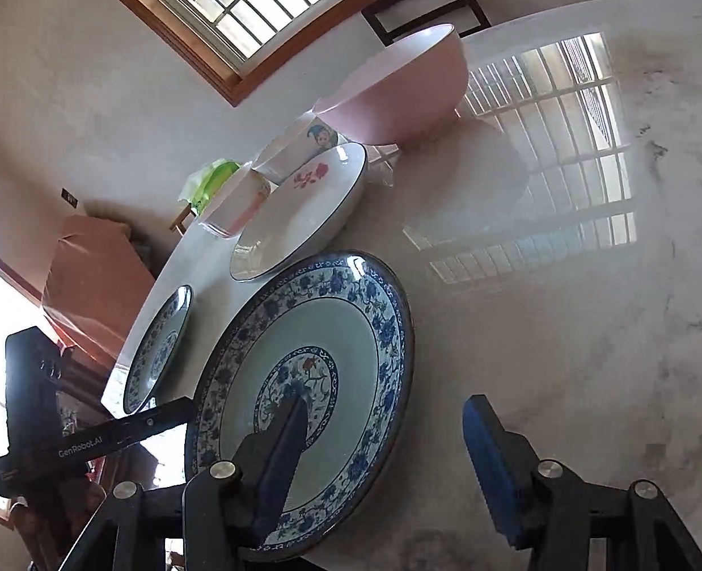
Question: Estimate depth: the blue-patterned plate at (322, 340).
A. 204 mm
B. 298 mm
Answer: A

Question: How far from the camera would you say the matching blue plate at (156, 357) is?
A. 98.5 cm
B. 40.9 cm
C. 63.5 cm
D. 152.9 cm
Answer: B

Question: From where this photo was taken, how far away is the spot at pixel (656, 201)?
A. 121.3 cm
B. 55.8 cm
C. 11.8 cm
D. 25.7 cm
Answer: C

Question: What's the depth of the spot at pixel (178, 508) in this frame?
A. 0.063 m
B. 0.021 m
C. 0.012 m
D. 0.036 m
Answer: A

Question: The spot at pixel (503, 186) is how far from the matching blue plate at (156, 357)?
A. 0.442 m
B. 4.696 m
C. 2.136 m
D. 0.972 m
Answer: A

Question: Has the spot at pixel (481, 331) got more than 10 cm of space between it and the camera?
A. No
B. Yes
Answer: B

